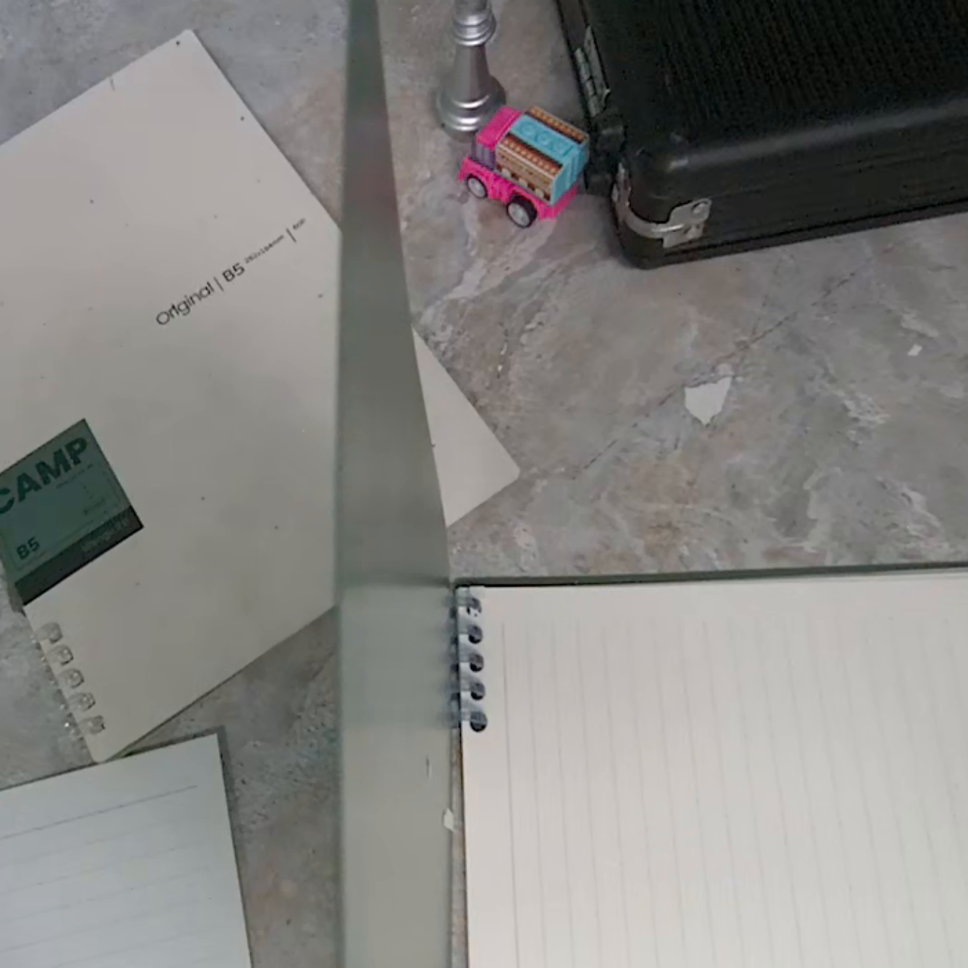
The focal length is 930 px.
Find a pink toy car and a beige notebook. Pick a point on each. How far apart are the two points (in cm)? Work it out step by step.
Pink toy car: at (529, 156), depth: about 36.4 cm
Beige notebook: at (97, 294), depth: about 40.3 cm
Difference across the image: about 18.5 cm
Depth difference = 40.3 - 36.4 = 3.9 cm
Total distance = sqrt(difference across the image^2 + depth difference^2) = sqrt(18.5^2 + 3.9^2) = 18.9 cm
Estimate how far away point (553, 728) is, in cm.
32.4
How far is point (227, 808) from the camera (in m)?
0.329
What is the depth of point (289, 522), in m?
0.360
